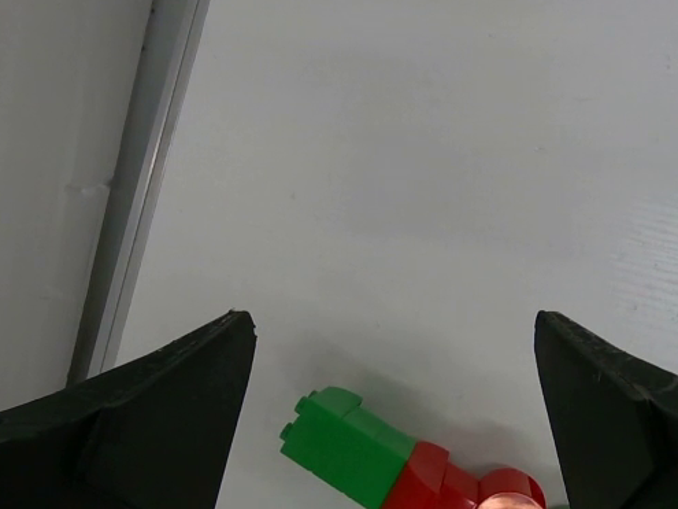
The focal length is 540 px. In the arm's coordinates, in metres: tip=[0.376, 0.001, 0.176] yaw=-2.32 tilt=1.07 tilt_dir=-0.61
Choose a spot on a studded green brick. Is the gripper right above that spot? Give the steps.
Studded green brick: pixel (334, 441)
Going straight down, the gripper lands at: (472, 338)
Offset right in the image ~ -0.062 m
Offset up in the image ~ -0.051 m
Image right, in the arm's axes = (cos(yaw), sin(yaw)) = (cos(-2.32), sin(-2.32)) = (-0.681, -0.732)
Image up, in the arm's axes = (-sin(yaw), cos(yaw)) = (0.732, -0.681)
Move = offset right * image right + offset up * image up = -0.062 * (-0.681, -0.732) + (-0.051) * (0.732, -0.681) = (0.005, 0.080) m
Goal = tip + move = (0.376, 0.001) + (0.005, 0.080) = (0.381, 0.081) m
Distance to move = sqrt(0.005**2 + 0.080**2) = 0.080 m
Lined up (within 0.02 m)? 0.080 >= 0.02, so no
